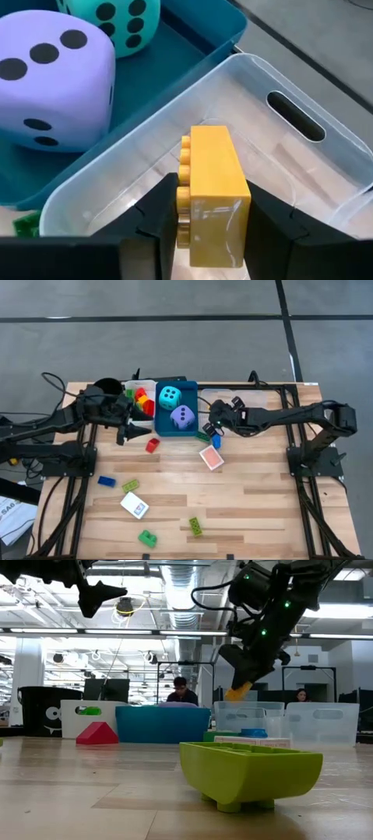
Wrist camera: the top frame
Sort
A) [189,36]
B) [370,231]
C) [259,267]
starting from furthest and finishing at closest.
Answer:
[189,36] > [370,231] > [259,267]

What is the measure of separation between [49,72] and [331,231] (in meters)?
0.166

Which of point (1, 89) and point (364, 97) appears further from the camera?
point (364, 97)

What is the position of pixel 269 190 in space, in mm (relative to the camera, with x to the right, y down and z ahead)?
(81, 49, 250)

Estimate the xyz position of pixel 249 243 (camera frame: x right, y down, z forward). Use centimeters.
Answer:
(2.1, 3.4, 8.4)

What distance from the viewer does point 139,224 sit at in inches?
2.52

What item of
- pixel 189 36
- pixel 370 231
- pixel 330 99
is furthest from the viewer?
pixel 330 99

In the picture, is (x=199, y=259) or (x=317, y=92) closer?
(x=199, y=259)

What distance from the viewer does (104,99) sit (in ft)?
0.566

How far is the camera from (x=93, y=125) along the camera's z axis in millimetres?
176

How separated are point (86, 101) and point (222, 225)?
0.395ft

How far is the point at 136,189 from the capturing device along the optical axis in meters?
0.222

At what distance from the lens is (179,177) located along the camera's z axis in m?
0.099

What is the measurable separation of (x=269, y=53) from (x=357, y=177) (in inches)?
63.63

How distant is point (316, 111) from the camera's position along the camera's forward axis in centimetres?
21.5

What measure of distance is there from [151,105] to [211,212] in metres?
0.118

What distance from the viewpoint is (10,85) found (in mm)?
148

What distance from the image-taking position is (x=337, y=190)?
265 millimetres

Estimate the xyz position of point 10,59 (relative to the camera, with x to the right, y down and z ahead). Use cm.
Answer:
(-10.8, -4.9, 15.4)

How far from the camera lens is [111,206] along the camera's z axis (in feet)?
0.691

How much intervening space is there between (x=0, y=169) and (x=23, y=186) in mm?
24

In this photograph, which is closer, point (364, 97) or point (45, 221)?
point (45, 221)

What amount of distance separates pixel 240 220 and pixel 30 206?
0.124 m
